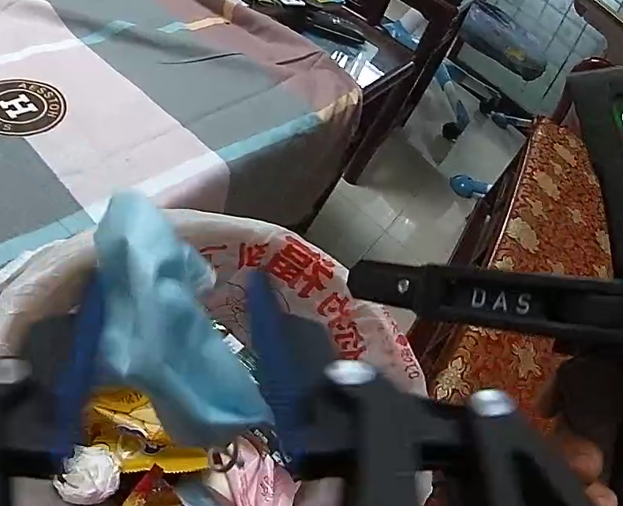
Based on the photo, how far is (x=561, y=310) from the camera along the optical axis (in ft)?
0.47

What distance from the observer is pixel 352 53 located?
67.2 cm

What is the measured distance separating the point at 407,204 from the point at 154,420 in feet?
3.56

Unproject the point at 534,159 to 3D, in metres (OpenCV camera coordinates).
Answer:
(0.469, -0.163, 0.914)

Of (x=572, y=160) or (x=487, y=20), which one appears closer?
(x=572, y=160)

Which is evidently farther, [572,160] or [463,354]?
[572,160]

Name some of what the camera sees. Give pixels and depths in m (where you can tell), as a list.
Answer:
- light blue cloth [163,309]
- red-printed plastic bag [321,285]: 0.363 m

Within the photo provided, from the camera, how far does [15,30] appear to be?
1.276 ft

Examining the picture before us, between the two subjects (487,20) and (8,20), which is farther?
(487,20)

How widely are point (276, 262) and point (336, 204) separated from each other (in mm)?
832

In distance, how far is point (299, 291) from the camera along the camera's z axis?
36.7cm

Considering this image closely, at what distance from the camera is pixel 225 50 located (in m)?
0.52

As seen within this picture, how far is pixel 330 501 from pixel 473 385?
0.22 metres

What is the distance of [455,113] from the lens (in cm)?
169.4

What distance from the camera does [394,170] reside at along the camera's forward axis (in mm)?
1401

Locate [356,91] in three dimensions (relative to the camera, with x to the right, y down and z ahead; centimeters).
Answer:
(6.1, -19.4, 57.7)

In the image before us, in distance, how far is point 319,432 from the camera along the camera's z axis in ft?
0.29

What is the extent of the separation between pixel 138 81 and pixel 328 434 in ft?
1.37
